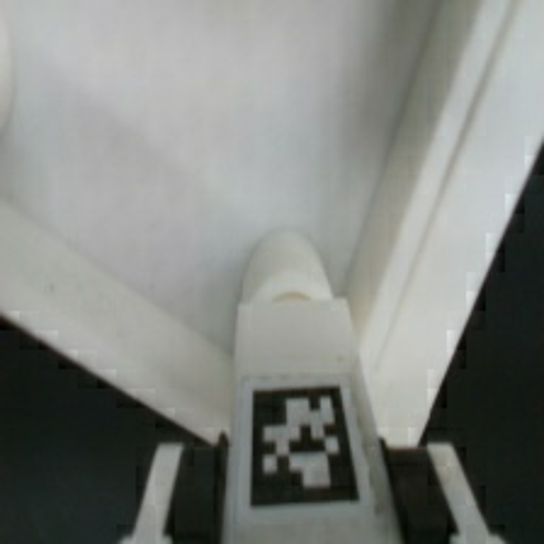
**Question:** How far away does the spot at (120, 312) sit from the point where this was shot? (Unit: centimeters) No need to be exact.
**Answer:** 13cm

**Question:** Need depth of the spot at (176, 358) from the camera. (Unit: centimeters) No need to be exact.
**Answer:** 13cm

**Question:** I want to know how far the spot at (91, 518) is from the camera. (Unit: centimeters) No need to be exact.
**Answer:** 16cm

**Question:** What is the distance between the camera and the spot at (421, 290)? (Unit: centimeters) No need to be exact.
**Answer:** 12cm

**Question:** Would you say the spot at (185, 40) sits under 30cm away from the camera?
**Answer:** yes

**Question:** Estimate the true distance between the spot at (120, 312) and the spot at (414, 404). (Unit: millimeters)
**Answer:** 98mm

